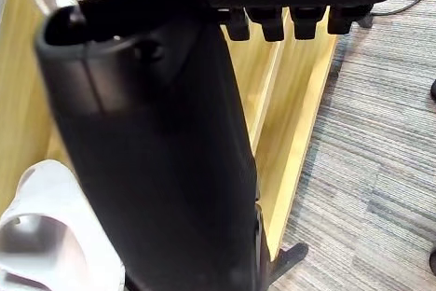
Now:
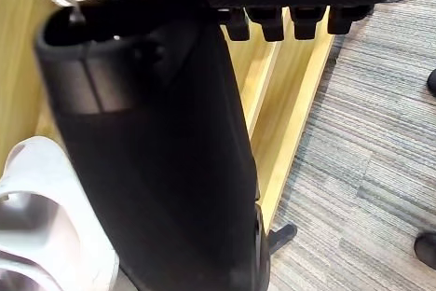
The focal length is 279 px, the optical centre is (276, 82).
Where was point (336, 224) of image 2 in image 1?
[348, 241]
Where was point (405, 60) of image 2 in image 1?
[407, 70]
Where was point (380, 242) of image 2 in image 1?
[394, 259]
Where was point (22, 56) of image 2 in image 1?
[33, 83]
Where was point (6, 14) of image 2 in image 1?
[17, 44]
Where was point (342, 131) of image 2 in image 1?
[348, 145]
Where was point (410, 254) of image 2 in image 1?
[425, 270]
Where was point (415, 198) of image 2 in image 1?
[426, 210]
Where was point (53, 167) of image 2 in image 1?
[62, 189]
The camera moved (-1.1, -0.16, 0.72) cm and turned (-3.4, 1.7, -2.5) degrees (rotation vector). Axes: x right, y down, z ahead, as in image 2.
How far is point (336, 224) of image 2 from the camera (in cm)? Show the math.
In image 1: (348, 241)
Lens distortion: small
With the camera's turn undone = (348, 241) rotated by (3.4, -1.7, 2.5) degrees = (331, 221)
Disparity in x = 331 - 336 = -5 px, too small to triangulate
Depth: about 58.9 cm
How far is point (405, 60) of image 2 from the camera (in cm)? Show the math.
In image 1: (407, 70)
Lens distortion: small
With the camera's turn undone = (407, 70) rotated by (3.4, -1.7, 2.5) degrees = (398, 59)
Disparity in x = 398 - 405 = -7 px, too small to triangulate
Depth: about 55.1 cm
